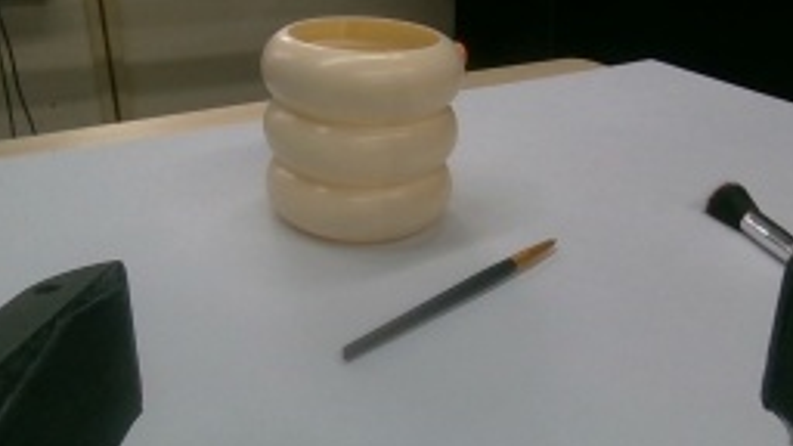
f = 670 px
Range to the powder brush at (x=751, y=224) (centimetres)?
I'd estimate 37.5 cm.
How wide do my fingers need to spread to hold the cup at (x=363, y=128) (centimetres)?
Roughly 9.8 cm.
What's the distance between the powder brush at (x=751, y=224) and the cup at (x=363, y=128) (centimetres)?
Best guess: 22.7 cm.
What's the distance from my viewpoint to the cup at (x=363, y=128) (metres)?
That's 0.319 m.
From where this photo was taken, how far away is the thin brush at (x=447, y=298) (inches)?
Around 12.1 in.
